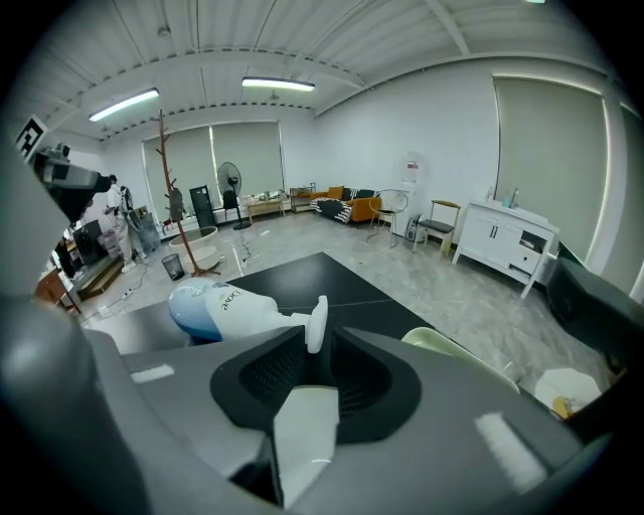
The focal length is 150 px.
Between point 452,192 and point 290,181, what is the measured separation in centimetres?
354.9

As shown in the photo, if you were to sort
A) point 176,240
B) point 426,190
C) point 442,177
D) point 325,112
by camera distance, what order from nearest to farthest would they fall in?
point 176,240
point 442,177
point 426,190
point 325,112

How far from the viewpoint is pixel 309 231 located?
262.7cm

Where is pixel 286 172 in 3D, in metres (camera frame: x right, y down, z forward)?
(-0.825, -2.071, 3.682)

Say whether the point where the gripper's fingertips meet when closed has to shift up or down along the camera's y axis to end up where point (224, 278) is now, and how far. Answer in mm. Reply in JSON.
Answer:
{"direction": "down", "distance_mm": 234}

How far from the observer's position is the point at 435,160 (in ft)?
5.445

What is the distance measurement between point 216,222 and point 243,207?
743 millimetres

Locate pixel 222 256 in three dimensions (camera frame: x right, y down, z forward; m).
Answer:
(-1.335, 0.073, 1.948)

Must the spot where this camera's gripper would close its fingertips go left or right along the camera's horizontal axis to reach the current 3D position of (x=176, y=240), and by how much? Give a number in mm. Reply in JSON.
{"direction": "left", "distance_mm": 1710}

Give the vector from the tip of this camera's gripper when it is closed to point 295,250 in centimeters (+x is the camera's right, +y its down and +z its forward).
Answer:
(-29.3, -6.5, 189.9)

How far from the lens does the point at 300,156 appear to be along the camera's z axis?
363.7 cm

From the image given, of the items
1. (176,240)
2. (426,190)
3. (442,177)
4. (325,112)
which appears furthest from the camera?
(325,112)

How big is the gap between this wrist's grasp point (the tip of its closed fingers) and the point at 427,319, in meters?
1.218

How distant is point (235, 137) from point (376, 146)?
3144mm

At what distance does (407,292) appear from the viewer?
1.192m

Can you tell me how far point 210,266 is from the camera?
1590mm

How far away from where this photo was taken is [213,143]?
2.678 meters

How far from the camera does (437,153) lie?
1595mm

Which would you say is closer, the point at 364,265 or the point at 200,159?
the point at 364,265

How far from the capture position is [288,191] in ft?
12.853

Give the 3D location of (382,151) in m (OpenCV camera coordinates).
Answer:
(1.145, -1.775, 2.295)

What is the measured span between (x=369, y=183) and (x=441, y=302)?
2.477 m

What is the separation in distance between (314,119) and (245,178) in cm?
244.6

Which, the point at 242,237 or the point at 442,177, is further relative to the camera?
the point at 242,237

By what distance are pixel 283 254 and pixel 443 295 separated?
178.4 cm

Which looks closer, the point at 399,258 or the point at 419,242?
the point at 399,258

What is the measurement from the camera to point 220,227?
3306mm
